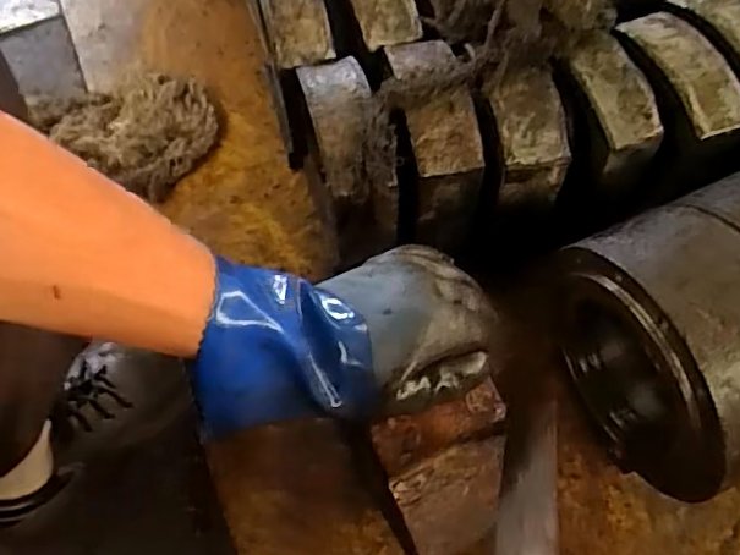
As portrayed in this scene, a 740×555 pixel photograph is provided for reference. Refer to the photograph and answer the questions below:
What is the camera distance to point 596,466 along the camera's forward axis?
2.070 feet

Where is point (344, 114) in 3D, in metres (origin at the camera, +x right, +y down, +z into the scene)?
(-0.023, -0.144, 0.601)

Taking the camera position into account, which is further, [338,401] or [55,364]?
[55,364]

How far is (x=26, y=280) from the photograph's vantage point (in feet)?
0.966

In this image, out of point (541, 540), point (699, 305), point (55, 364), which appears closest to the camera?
point (541, 540)

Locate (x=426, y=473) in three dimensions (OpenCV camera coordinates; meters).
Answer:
(0.037, 0.128, 0.444)

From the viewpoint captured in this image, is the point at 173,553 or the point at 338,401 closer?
the point at 338,401

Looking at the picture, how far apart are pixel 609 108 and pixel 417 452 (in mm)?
361

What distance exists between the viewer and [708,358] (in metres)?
0.441

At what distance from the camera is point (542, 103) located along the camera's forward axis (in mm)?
600

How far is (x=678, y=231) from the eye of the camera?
49.2cm

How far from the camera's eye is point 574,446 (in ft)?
2.086

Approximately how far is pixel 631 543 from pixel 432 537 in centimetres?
24.5

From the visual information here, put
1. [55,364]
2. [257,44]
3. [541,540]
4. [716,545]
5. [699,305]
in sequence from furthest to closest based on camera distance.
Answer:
1. [257,44]
2. [716,545]
3. [55,364]
4. [699,305]
5. [541,540]

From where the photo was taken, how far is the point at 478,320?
430 mm

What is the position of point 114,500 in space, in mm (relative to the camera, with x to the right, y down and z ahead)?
(-242, 211, 645)

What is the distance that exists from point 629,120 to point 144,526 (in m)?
0.574

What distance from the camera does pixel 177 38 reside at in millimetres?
913

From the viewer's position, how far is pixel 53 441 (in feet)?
1.890

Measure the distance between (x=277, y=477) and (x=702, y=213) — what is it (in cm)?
42.9

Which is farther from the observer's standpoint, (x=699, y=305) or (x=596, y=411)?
(x=596, y=411)

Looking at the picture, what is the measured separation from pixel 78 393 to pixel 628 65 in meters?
0.569

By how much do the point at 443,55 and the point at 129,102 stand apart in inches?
15.96
